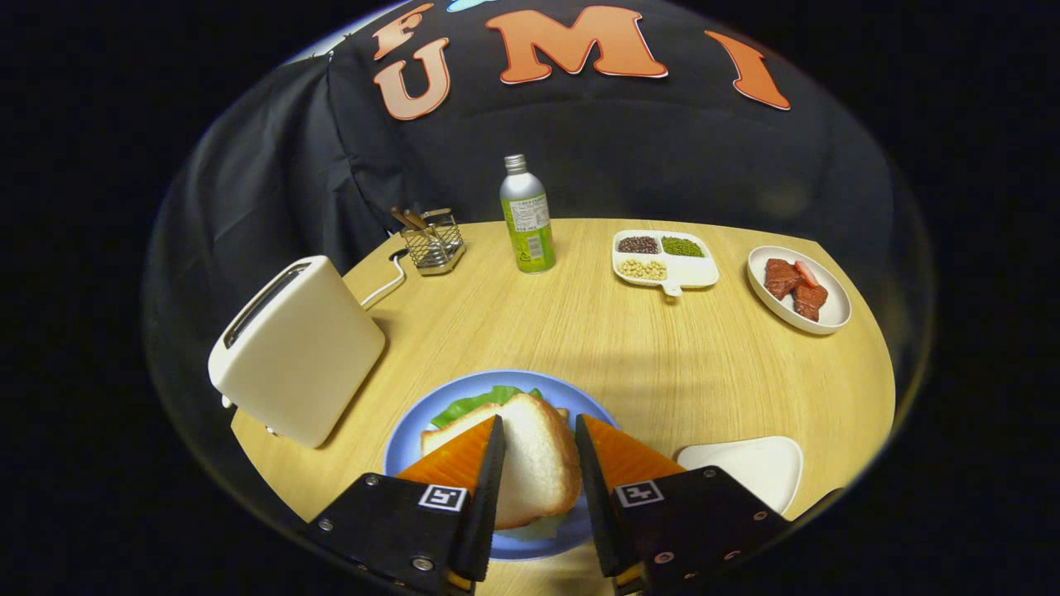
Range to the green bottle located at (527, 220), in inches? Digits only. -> 13.5
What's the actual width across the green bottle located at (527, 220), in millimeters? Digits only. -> 62
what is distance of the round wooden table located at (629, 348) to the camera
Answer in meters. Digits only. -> 0.270
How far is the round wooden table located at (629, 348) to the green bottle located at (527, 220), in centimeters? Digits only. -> 22.4
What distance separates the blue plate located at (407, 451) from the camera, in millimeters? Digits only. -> 179
